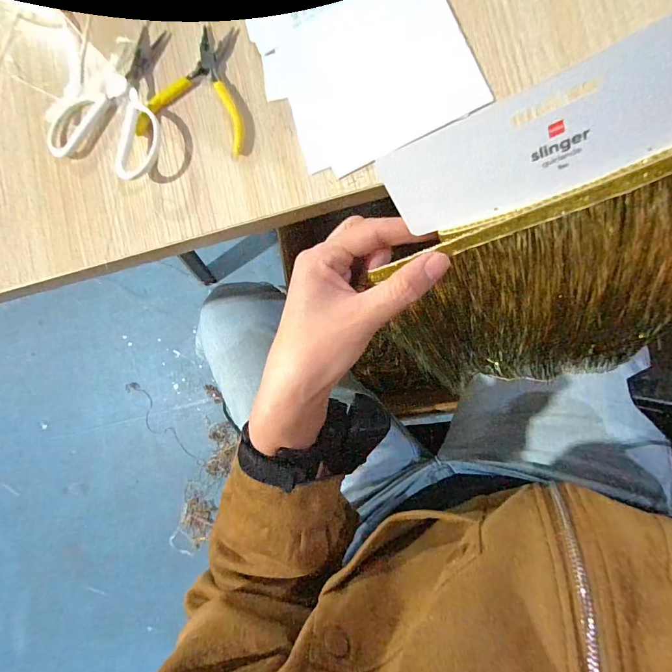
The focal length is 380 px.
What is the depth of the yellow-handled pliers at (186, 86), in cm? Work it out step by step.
Edge pixels: (205, 25), (238, 156)
Actual size parallel to the image plane ~ 11.6 cm
Size in the image = sqrt((238 - 205)**2 + (156 - 25)**2) = 135 px
Depth = focal length * actual size / size in the image = 380 * 11.6 / 135 = 32.7 cm
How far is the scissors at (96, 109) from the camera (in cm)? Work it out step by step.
Edge pixels: (122, 37), (122, 180)
Actual size parallel to the image plane ~ 12.6 cm
Size in the image = 180 - 37 = 143 px
Depth = focal length * actual size / size in the image = 380 * 12.6 / 143 = 33.5 cm
